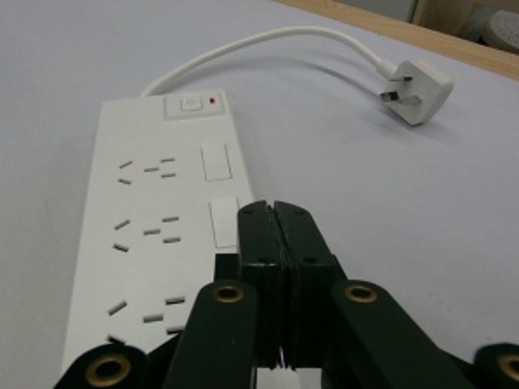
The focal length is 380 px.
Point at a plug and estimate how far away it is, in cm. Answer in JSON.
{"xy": [417, 91], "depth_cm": 25.2}
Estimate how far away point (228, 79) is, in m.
0.317
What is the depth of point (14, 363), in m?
0.161
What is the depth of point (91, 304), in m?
0.153
